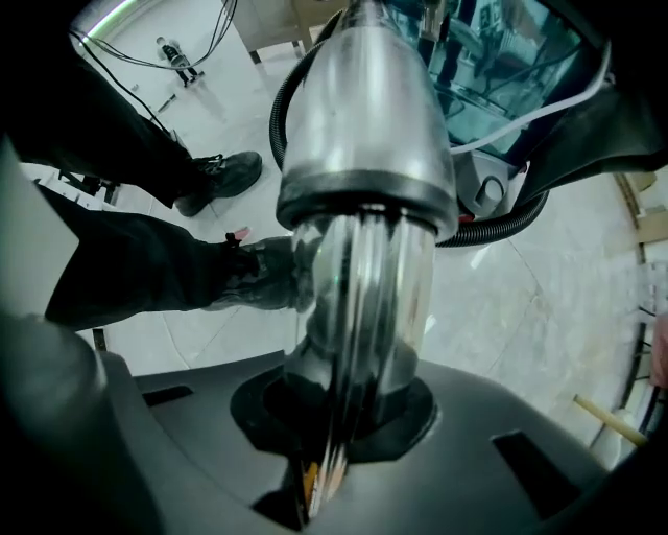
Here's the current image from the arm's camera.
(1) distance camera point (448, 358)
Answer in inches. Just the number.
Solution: 7.8
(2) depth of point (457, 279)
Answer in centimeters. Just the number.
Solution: 21.6
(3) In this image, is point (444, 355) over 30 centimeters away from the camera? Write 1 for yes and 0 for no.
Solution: 0
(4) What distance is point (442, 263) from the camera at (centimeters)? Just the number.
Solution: 22.3
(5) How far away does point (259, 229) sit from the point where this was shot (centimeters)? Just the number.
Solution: 28.0
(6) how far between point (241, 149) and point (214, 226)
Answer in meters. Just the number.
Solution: 0.234
